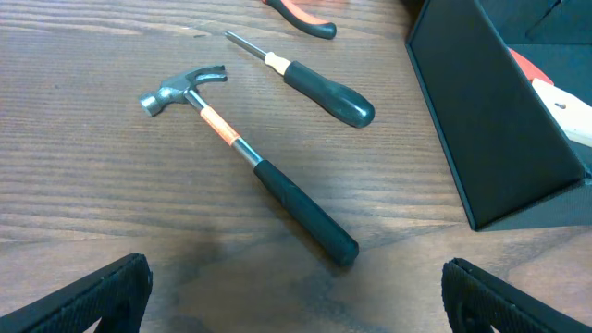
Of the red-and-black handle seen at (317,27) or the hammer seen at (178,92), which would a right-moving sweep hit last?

The red-and-black handle

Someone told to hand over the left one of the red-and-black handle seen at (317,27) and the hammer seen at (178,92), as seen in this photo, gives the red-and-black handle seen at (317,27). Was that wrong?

Yes

